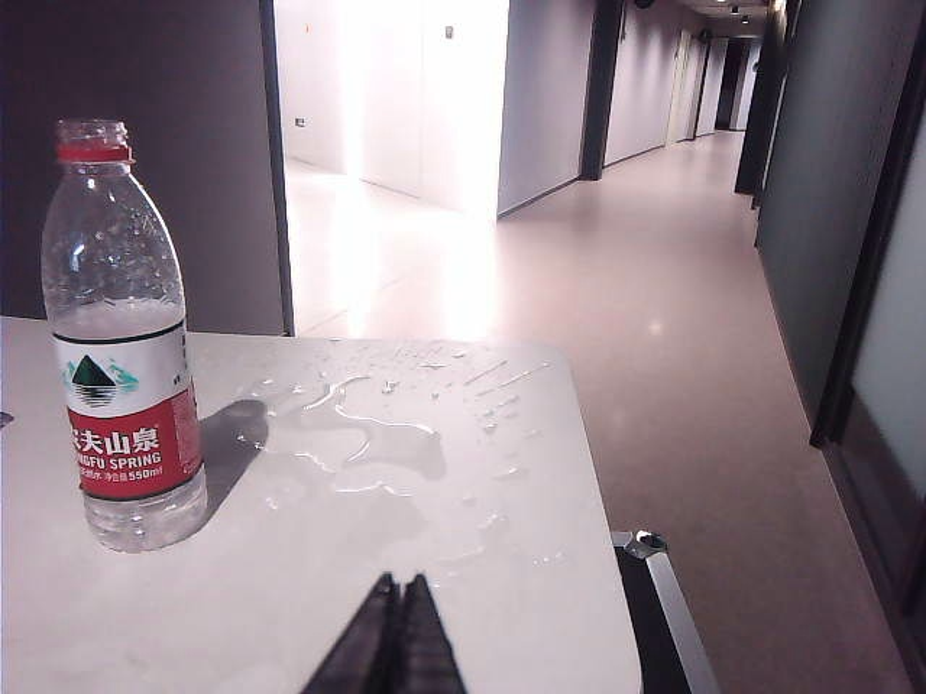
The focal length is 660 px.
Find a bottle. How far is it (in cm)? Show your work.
Position in the image: (110, 271)
Endpoints: (84, 120), (155, 548)
Apparent size = √((155 − 84)² + (548 − 120)²) = 434 px
Actual size ≈ 22.1 cm
Depth = focal length × actual size / apparent size = 660 × 22.1 / 434 = 33.6 cm
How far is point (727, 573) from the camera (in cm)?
153.5
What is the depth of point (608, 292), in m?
3.61
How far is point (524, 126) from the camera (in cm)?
529.2
